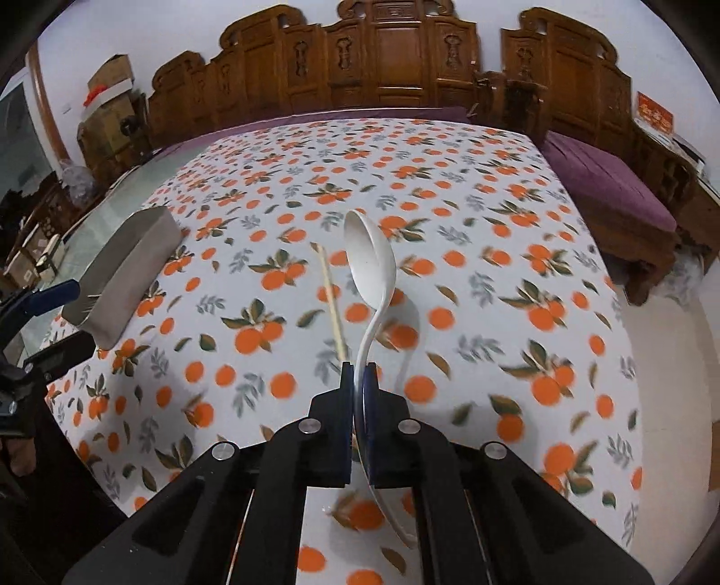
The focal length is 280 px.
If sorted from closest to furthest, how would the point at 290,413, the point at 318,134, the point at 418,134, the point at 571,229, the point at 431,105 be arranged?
the point at 290,413, the point at 571,229, the point at 418,134, the point at 318,134, the point at 431,105

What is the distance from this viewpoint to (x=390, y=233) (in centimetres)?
28.0

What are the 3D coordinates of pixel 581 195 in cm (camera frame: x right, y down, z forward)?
(61.0, -29.8, 53.1)

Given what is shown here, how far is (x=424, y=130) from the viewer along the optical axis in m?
0.48

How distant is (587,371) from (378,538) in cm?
20.0

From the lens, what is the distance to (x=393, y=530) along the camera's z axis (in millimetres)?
125

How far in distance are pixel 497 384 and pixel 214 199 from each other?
0.46m

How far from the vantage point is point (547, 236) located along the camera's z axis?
259 millimetres

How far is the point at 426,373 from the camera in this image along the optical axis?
7.38 inches

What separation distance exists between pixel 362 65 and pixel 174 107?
4.210 feet

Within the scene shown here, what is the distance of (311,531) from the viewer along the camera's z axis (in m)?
0.13

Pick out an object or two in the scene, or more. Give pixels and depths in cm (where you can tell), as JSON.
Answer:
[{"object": "bench", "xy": [607, 180]}, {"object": "white plastic soup spoon", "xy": [371, 261], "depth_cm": 16.0}]

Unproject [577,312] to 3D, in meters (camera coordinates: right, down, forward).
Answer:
(0.203, 0.008, 0.197)

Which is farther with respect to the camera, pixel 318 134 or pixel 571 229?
pixel 318 134

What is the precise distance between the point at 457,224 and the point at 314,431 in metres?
0.27

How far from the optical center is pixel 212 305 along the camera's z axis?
0.819 feet

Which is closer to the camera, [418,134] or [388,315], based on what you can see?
[388,315]

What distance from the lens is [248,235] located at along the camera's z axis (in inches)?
12.25
